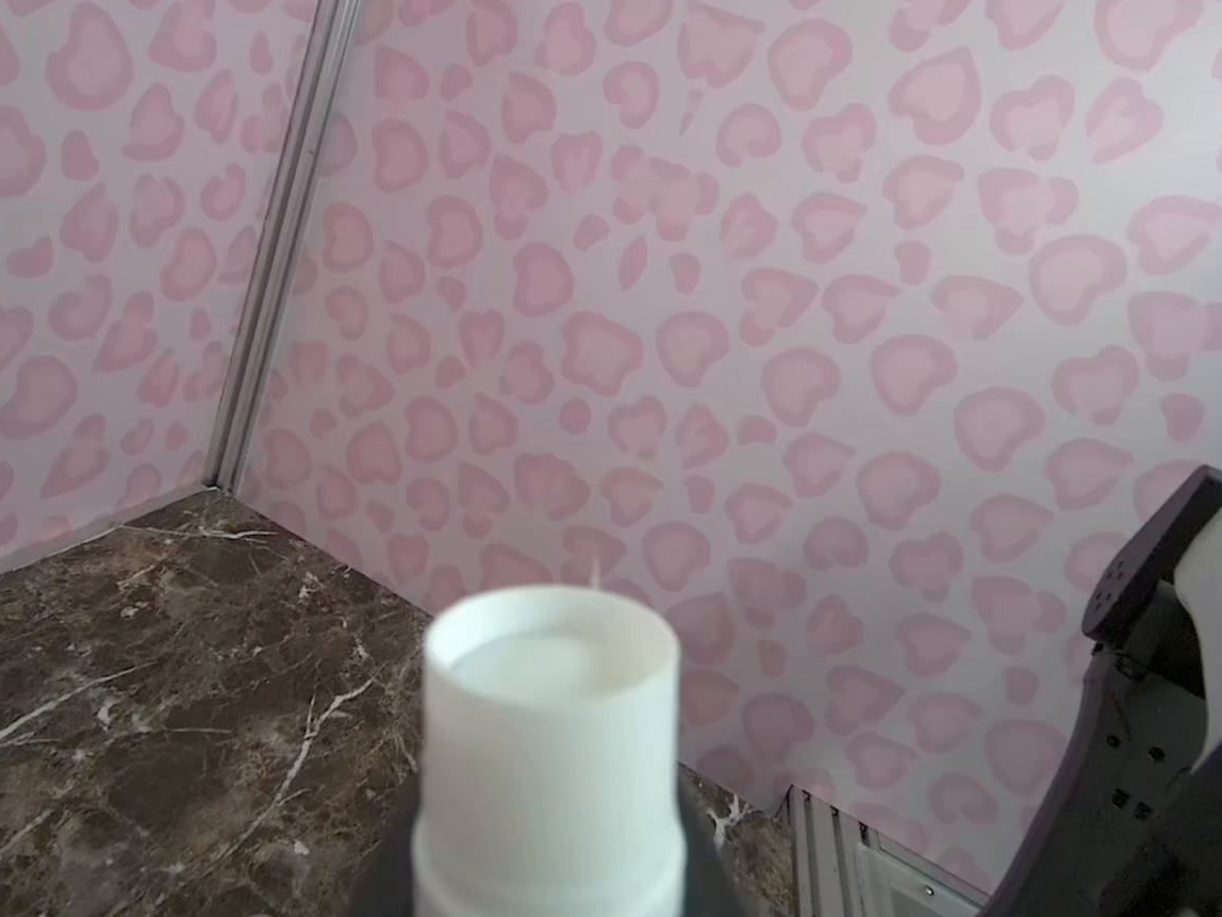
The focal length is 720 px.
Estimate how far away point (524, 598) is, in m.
0.074
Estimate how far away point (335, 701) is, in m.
0.613
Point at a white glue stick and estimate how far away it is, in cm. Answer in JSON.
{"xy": [550, 825], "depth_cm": 5.7}
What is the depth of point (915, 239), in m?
0.648
